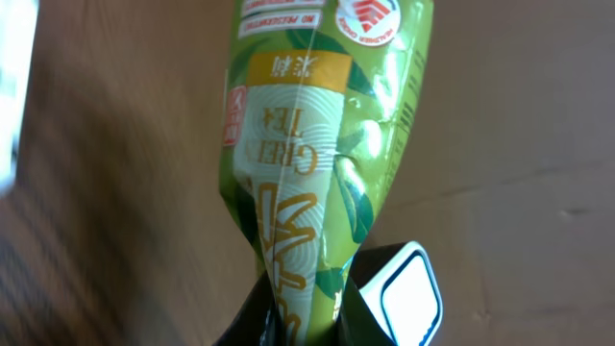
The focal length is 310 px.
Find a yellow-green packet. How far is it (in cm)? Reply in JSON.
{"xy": [330, 54], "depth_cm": 7.2}
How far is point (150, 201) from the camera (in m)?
0.171
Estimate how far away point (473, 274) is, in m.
0.347
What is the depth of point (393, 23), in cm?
7.4
